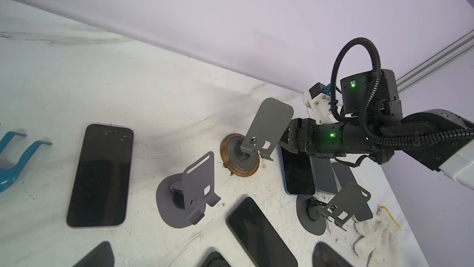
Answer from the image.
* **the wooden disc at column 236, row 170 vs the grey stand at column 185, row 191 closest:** grey stand
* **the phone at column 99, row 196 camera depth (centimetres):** 28.2
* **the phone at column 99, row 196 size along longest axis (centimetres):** 14.4
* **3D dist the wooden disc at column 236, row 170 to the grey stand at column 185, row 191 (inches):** 6.6
